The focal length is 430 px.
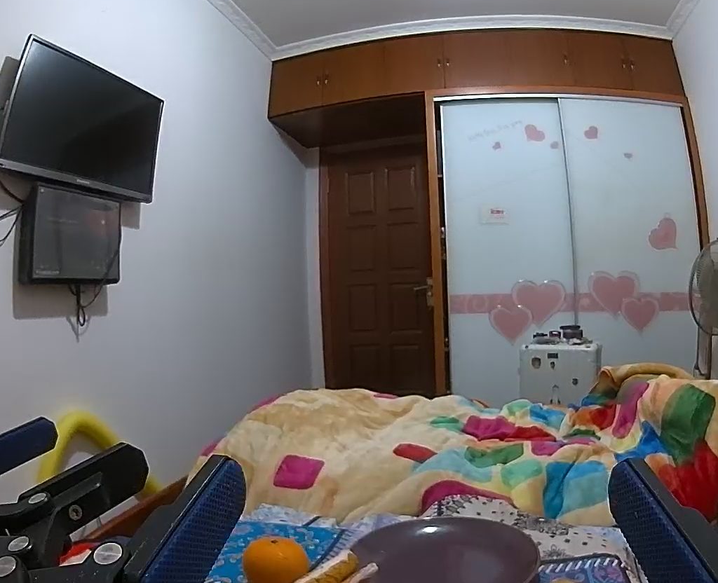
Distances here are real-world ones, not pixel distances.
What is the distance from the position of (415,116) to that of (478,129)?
1.718 feet

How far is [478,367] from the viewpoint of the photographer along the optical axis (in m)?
2.202

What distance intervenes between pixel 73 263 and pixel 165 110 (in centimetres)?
87.5

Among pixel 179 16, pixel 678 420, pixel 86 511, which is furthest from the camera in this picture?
pixel 179 16

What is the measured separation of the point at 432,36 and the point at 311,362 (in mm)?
2361

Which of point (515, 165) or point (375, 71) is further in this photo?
point (375, 71)

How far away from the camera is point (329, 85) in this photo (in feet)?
8.158

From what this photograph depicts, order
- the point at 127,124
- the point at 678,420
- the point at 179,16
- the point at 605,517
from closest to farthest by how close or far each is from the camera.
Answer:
the point at 605,517
the point at 678,420
the point at 127,124
the point at 179,16

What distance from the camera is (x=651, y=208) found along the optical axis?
1.916 m

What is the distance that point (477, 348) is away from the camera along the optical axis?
2.213 m

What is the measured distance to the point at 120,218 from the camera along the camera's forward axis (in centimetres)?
147.7

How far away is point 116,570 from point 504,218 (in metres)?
2.326

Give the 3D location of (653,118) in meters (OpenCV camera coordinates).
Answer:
(1.597, -1.053, 1.904)

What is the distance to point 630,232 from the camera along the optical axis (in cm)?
195.5

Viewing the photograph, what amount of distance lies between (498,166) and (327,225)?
1.364 m

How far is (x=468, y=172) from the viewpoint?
2264mm

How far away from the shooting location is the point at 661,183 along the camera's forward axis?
1.894 metres

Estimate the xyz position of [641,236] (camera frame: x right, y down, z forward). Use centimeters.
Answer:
(147.0, -33.4, 193.2)

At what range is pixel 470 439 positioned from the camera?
3.178 feet

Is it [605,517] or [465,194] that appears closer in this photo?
[605,517]

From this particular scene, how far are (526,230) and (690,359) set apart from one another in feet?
3.770

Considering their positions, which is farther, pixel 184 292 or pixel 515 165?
pixel 515 165

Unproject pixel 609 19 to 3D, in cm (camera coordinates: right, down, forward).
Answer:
(140.0, -172.1, 191.8)
